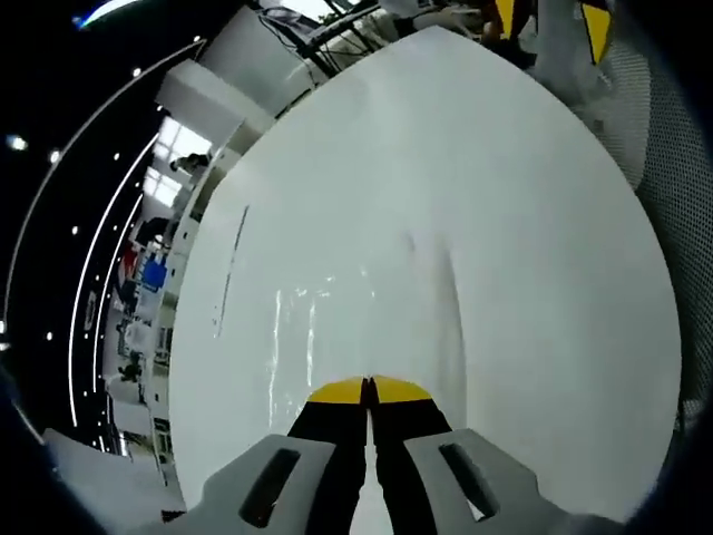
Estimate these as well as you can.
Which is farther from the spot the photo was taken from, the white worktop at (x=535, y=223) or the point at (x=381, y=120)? the point at (x=381, y=120)
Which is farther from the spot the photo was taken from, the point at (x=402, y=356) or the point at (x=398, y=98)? the point at (x=398, y=98)
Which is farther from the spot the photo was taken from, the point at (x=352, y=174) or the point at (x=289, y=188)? the point at (x=289, y=188)
